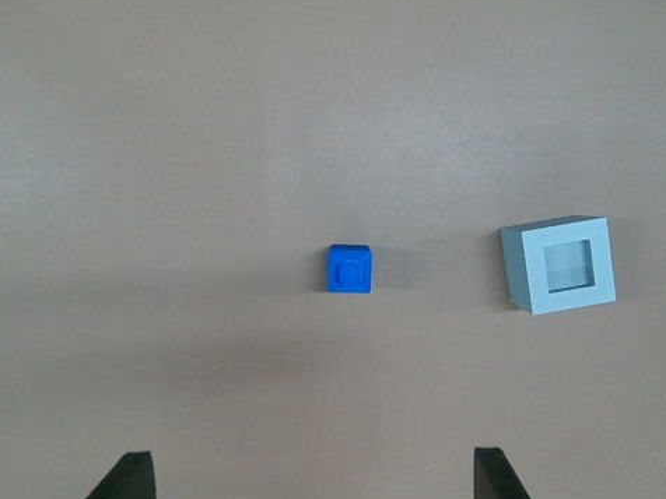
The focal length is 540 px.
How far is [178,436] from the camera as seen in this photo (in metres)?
0.67

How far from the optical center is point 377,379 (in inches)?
25.72

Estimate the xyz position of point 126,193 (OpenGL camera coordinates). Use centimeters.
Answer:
(-24.1, 6.5, -64.1)

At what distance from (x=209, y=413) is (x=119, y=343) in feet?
0.45

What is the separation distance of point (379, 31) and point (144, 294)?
0.41m

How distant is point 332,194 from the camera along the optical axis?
2.084 feet

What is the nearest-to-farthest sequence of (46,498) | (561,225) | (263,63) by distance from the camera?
(561,225), (263,63), (46,498)

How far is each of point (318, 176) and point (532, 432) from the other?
41.0cm

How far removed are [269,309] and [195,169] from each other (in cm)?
18.6

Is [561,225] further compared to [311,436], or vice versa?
[311,436]

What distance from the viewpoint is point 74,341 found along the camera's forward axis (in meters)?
0.66

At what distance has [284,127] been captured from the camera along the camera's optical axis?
630mm

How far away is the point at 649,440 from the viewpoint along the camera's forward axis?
0.65 m

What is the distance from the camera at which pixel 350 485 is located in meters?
0.67

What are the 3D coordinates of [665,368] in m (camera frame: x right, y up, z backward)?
(0.410, -0.147, -0.643)

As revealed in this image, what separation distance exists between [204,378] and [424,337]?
271mm

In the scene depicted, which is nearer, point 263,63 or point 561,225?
point 561,225

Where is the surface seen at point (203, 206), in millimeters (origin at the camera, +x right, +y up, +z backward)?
(-151, 51, -640)

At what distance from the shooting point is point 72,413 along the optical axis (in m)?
0.67

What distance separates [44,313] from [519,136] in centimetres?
60.4

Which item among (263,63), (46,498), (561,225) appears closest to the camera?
(561,225)

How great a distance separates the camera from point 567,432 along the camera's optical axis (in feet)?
2.14

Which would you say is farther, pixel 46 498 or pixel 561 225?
pixel 46 498
